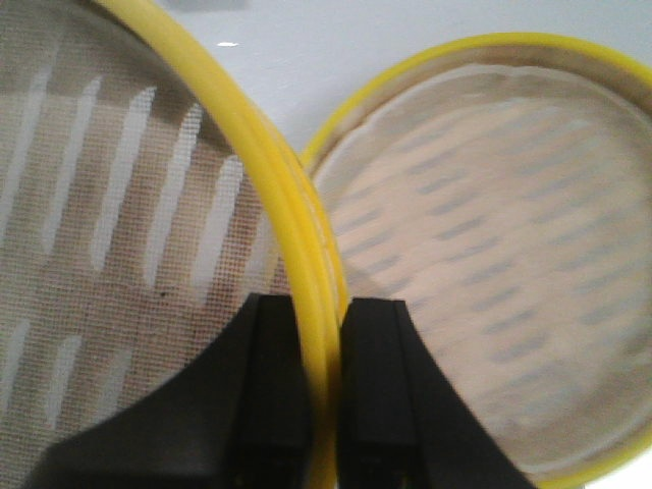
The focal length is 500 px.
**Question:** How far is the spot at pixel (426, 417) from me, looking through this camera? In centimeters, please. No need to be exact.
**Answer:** 8 cm

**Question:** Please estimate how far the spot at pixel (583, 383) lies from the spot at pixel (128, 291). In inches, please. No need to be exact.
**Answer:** 8 in

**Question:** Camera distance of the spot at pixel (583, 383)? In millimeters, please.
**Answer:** 243 mm

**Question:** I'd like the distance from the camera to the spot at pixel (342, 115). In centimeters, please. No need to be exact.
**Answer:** 25 cm

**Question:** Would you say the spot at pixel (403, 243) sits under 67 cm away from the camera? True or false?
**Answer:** True

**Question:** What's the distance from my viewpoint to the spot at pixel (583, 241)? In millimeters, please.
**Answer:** 260 mm

